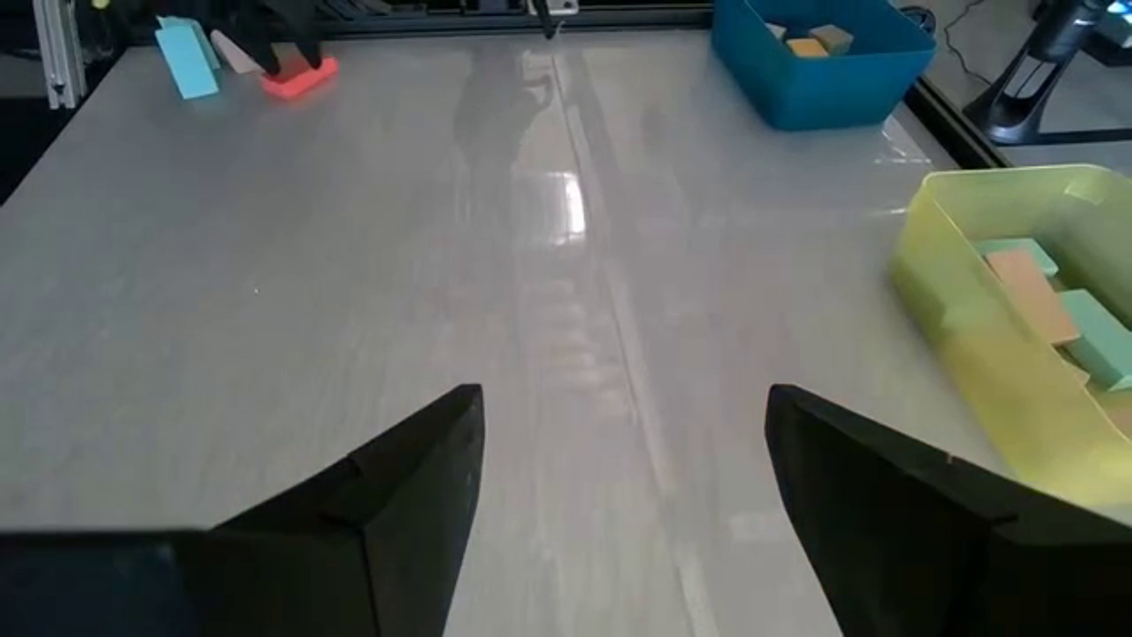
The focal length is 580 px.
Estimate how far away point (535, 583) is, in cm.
25.4
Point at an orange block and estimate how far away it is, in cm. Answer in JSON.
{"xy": [1016, 266], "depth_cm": 34.5}
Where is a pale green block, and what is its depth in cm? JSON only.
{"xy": [1102, 347], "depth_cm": 32.1}
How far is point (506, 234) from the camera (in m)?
0.398
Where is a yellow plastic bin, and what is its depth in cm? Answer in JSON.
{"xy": [1058, 204], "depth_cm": 36.0}
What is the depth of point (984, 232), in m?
0.370
